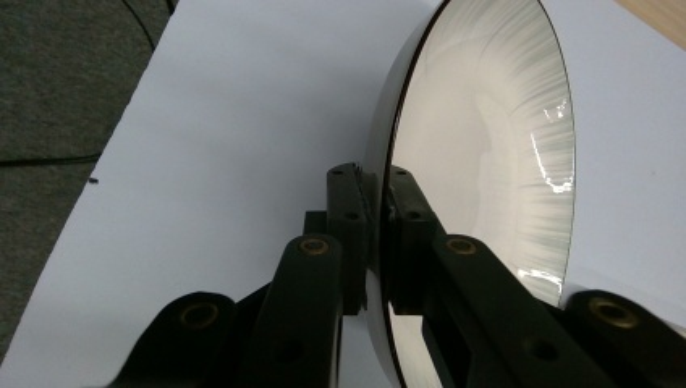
**Along the viewing direction, how far away is the spot at pixel [612, 204]? In centimetres, please.**
About 23.3 centimeters.

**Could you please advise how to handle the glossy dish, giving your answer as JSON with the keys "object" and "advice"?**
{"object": "glossy dish", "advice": "Grip the rim firmly but gently, move it slowly, and set it down softly to avoid chipping it."}

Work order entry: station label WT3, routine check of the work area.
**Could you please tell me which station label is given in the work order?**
Station label WT3

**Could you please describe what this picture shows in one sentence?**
A black two-fingered gripper holds a glossy, pale dish with a dark rim by its edge, above a white surface with dark carpet visible at the left.

**Find the distance between the plate at [486, 152] and the camera. In centimetres, please.**
Somewhere near 18.8 centimeters.

**If you measured from the camera, would the spot at pixel [594, 133] or the spot at pixel [283, 109] be closer?**
The spot at pixel [283, 109] is closer to the camera.

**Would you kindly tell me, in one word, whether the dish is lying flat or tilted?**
Tilted

